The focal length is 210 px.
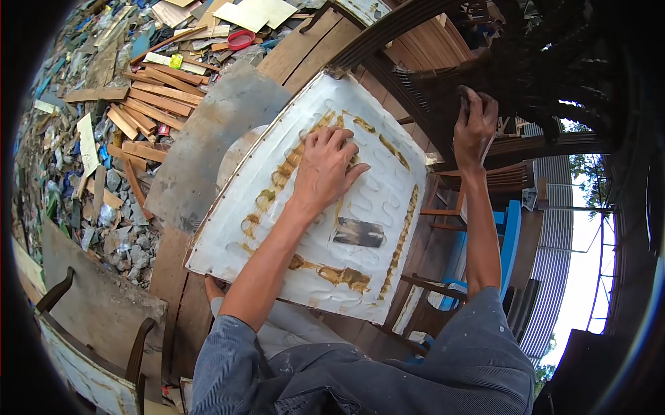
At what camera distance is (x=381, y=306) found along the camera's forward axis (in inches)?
18.97

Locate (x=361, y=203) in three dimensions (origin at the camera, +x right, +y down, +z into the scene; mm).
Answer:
(46, 1, 415)

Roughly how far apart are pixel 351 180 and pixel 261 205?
15.3cm

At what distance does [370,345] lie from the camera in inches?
65.66

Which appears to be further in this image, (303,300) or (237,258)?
(303,300)

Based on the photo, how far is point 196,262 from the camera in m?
0.27

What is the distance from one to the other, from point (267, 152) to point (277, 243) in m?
0.14

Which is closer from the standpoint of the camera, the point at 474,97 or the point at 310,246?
the point at 474,97

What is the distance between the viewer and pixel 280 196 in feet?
1.09

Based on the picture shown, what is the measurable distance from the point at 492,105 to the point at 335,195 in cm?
29.9

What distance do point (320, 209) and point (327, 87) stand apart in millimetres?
245

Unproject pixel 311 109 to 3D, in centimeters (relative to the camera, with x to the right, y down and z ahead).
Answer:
(-4.7, -16.8, 35.7)

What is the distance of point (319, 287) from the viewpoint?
1.248ft

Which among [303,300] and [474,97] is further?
[303,300]

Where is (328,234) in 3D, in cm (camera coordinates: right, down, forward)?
(-1.7, 5.6, 38.0)

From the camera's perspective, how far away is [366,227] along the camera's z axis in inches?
16.30

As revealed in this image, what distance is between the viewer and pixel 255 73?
2.162 ft

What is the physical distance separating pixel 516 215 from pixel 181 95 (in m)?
3.37

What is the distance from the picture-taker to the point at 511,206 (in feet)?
6.70

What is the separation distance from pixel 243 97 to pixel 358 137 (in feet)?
1.66

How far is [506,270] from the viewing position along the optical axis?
1.78 m
